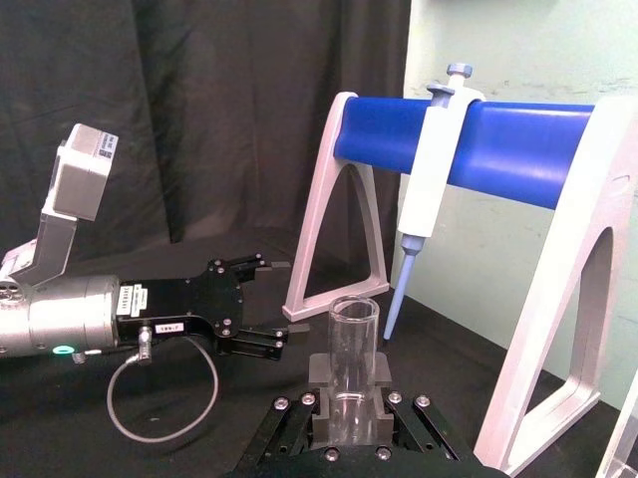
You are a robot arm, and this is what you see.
> The spot at (89, 246) is how far from the camera?
1. 67.8 cm
2. 97.6 cm
1
> What distance separates the spot at (118, 266) from the camera?
1. 135.2 cm
2. 65.4 cm
3. 94.0 cm
2
> Need depth of the spot at (136, 37) from the camera.
1. 14.8 cm
2. 119.1 cm
3. 59.4 cm
4. 29.7 cm
3
> Next: depth of the spot at (213, 238) minus depth of the spot at (371, 204).
1. 39.9 cm
2. 61.4 cm
3. 25.9 cm
4. 16.8 cm
3
> The spot at (234, 141): less than 200 cm from camera?
1. No
2. Yes
2
> From this vantage point, how far off is the spot at (520, 23)?
1. 28.8 cm
2. 62.6 cm
2
> Give me the direct distance from the spot at (136, 37) to the spot at (371, 204).
1. 44.4 cm
2. 64.7 cm
1
